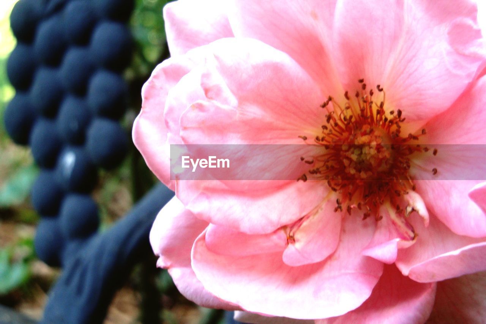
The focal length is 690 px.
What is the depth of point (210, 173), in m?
0.15
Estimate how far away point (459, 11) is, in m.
0.13
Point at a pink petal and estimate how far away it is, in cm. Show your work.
Pixel: (292, 282)
Edge pixels: (198, 278), (380, 274)
Size in pixels = sqrt((380 - 198)^2 + (278 - 274)^2) = 182 px
True size ≈ 3.8 cm
Distance from the camera = focal length * true size / size in pixels = 690 * 3.8 / 182 = 14.4 cm
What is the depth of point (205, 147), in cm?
14.3
